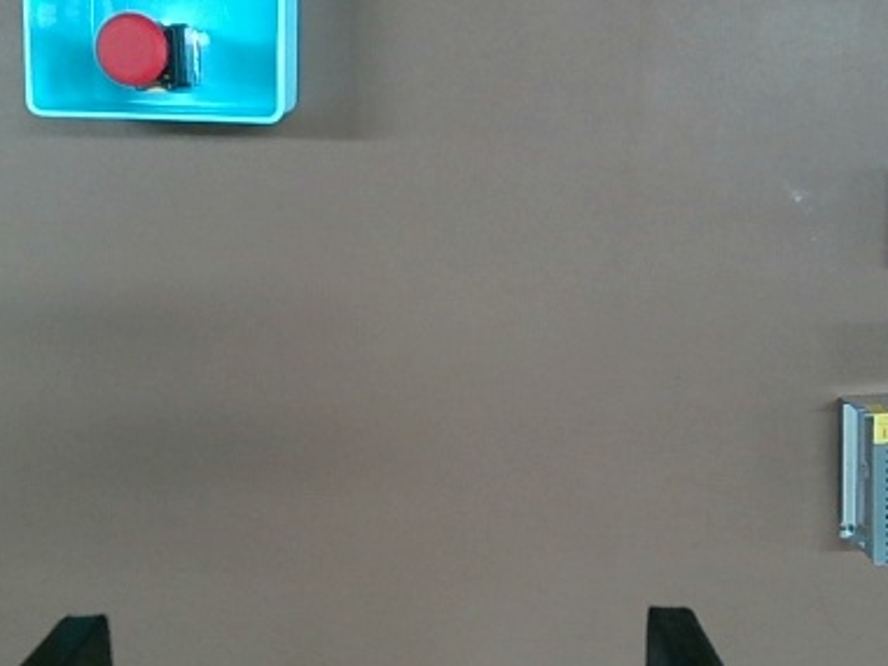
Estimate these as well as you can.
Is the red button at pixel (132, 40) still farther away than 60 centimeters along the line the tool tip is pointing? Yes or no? No.
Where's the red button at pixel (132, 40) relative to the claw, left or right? left
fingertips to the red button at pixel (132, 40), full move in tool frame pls 15.6 centimeters to the left, then 16.7 centimeters up, then 33.4 centimeters forward.
